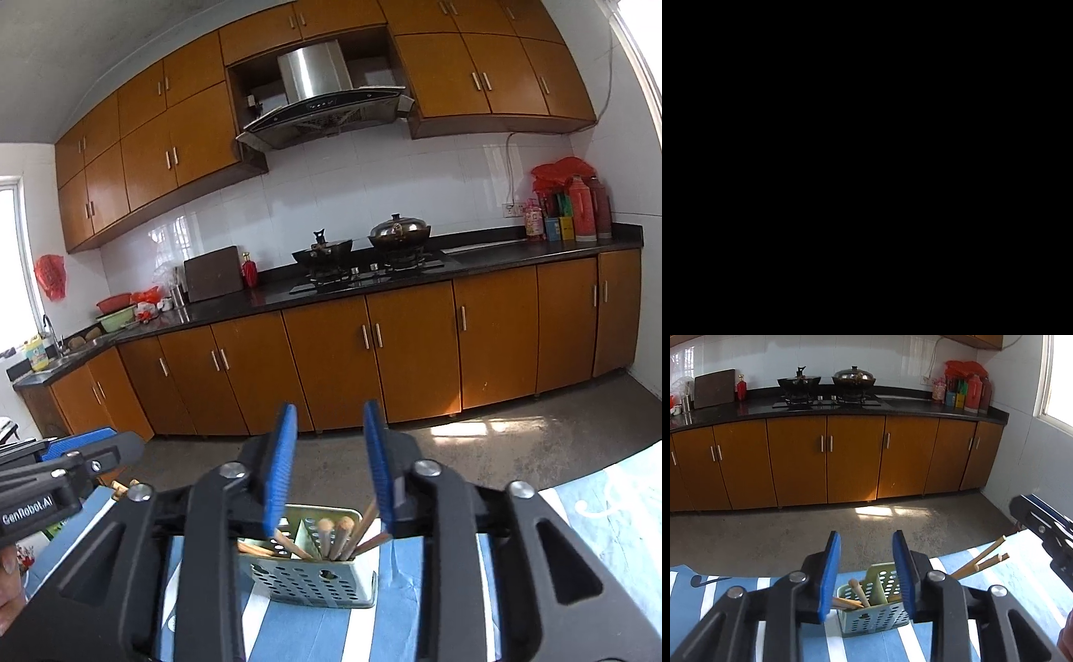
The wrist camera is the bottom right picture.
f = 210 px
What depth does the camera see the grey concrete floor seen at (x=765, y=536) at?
The camera is 1287 millimetres from the grey concrete floor seen at (x=765, y=536).
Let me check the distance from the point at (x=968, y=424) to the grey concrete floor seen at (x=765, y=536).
Somewhere around 1730 millimetres.
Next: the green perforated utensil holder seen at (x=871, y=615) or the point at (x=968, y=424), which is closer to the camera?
The green perforated utensil holder seen at (x=871, y=615) is the nearer one.
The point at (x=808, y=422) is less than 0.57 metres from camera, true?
no
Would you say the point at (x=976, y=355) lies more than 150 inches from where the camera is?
no
